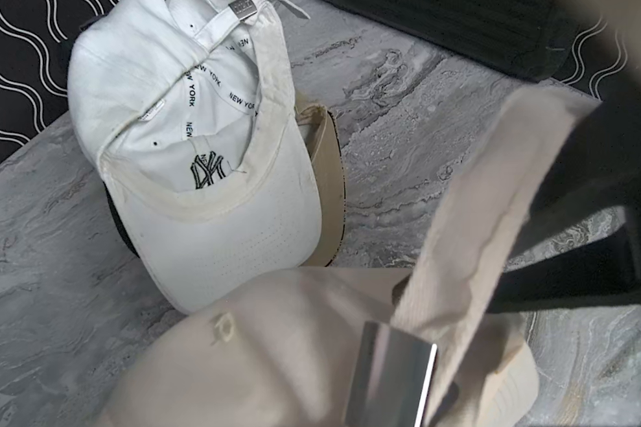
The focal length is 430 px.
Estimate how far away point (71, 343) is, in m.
0.407
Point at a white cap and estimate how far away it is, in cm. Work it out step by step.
Position in the image: (178, 69)
Opposite edges: (84, 151), (299, 133)
Size in the image = √((299 − 84)² + (151 − 133)²) = 216 px
True size ≈ 16.5 cm
Depth = focal length × true size ÷ size in the image = 430 × 16.5 ÷ 216 = 32.8 cm
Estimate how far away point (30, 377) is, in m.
0.393
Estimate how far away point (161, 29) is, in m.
0.341
